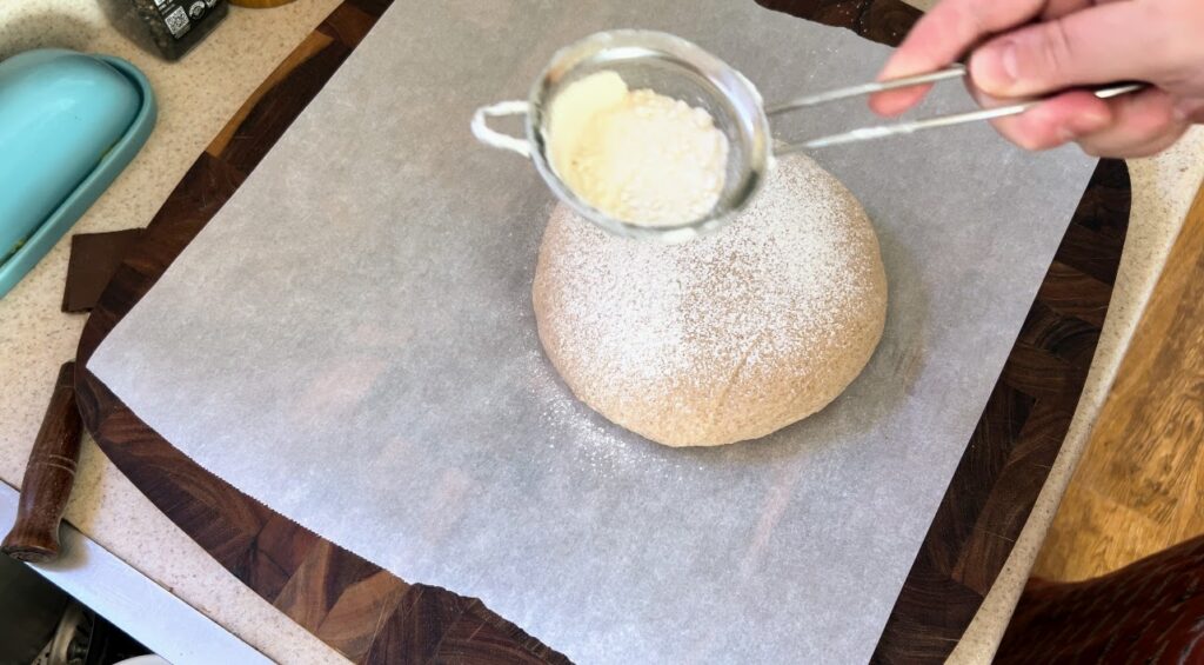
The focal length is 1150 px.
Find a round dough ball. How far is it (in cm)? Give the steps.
Position in the image: (716, 314)
Opposite edges: (546, 348), (885, 278)
Size in pixels = sqrt((885 - 546)**2 + (348 - 278)**2) = 346 px
Real size ~ 19.5 cm
Distance = focal length * real size / size in pixels = 1150 * 19.5 / 346 = 64.8 cm
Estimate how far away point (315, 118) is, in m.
0.733
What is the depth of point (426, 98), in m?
0.747
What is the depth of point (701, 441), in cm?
65.0
